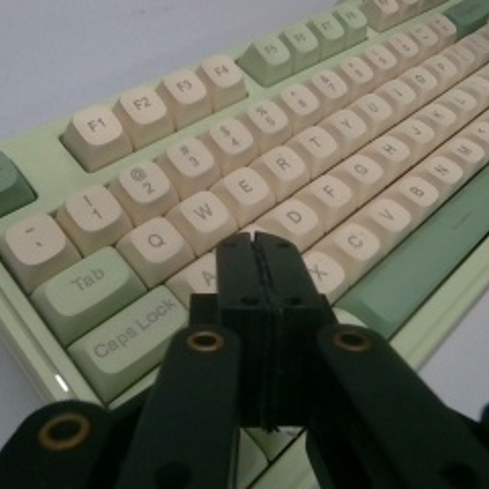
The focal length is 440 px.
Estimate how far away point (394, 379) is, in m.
0.06
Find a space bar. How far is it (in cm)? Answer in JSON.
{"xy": [388, 296], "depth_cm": 13.6}
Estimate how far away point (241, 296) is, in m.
0.08
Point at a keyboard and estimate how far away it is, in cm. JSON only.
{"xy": [388, 135], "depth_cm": 18.0}
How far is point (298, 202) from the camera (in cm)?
15.0
